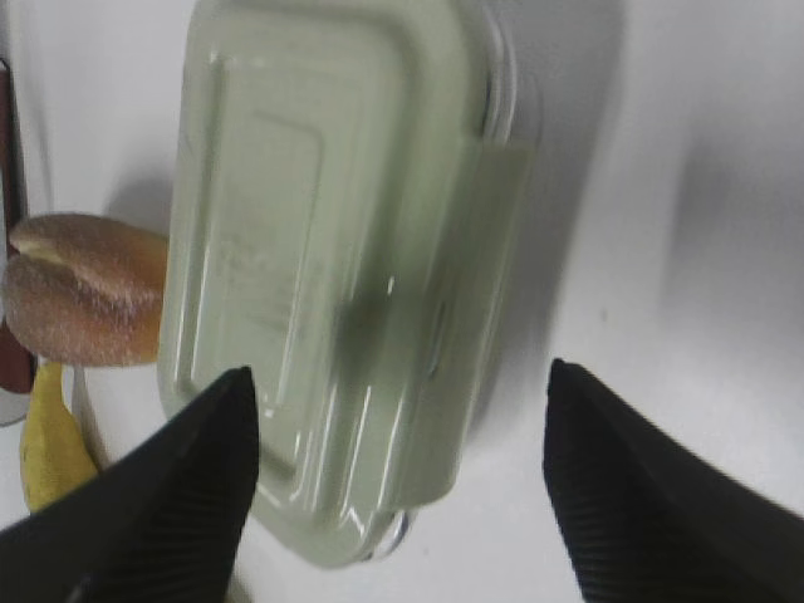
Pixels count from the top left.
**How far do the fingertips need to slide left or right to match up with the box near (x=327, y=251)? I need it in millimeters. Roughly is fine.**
left 17

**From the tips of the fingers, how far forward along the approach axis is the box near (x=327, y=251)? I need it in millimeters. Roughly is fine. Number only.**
43

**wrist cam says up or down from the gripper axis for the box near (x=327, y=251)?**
up

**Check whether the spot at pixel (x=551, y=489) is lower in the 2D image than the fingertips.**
yes

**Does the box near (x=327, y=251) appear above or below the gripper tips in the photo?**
above

